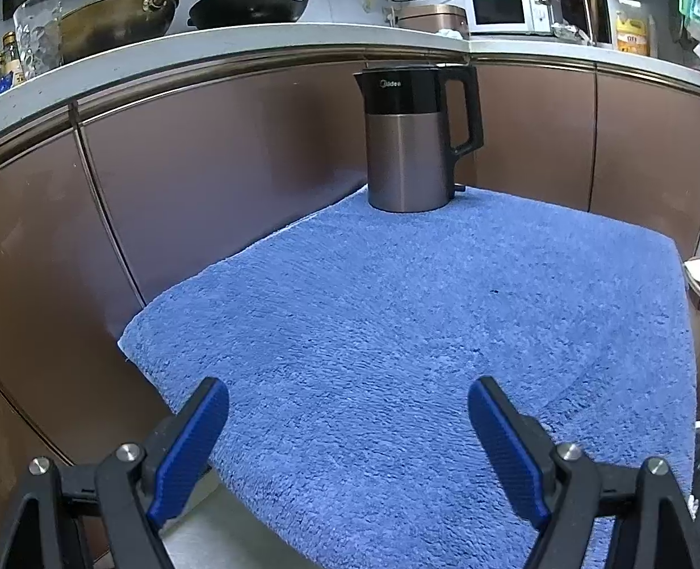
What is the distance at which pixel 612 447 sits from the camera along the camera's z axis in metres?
0.173

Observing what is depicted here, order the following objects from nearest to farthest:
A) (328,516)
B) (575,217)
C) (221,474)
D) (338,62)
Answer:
(328,516) < (221,474) < (575,217) < (338,62)

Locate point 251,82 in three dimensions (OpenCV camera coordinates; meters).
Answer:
(-0.150, -0.306, 0.451)

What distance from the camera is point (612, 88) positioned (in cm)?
70.9

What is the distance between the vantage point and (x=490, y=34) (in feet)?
4.100

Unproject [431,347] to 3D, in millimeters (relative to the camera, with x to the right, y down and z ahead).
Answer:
(72, 55, 297)

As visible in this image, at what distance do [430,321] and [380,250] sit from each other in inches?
6.29

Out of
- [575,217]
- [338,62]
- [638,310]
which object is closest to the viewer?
[638,310]

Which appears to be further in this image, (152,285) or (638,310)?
(152,285)

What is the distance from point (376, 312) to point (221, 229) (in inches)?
11.22

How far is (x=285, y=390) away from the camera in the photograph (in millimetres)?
279

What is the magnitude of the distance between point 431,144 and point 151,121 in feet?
1.347

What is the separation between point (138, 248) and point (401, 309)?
0.345 m

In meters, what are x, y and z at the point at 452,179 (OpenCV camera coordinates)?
(0.175, -0.180, 0.560)

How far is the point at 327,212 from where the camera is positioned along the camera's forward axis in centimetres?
59.7

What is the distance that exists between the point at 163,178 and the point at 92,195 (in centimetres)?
10.2

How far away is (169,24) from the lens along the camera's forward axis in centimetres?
51.2

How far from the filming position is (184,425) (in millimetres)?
84

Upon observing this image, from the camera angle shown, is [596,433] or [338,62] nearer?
[596,433]

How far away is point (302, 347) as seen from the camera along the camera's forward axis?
32.2 cm

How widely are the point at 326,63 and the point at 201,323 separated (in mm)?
497

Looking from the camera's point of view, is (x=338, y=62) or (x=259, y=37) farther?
(x=338, y=62)

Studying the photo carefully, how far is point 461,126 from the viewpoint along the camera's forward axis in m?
1.036
